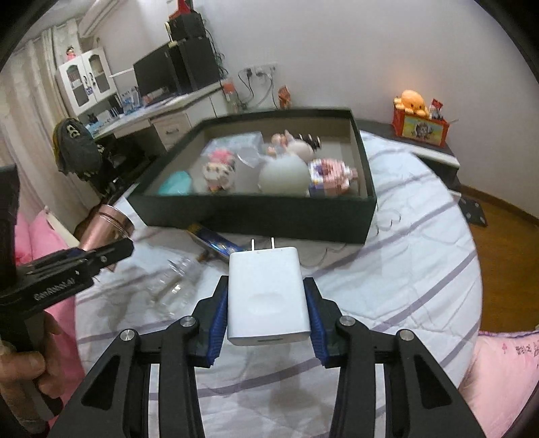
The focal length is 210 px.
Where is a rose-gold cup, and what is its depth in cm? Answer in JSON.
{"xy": [109, 225], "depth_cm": 14.8}
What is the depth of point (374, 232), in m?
0.18
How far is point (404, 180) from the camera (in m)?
0.22
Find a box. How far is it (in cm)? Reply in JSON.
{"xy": [343, 218], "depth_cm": 16.2}
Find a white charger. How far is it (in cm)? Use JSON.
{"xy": [268, 311], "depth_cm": 9.2}
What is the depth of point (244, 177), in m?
0.22
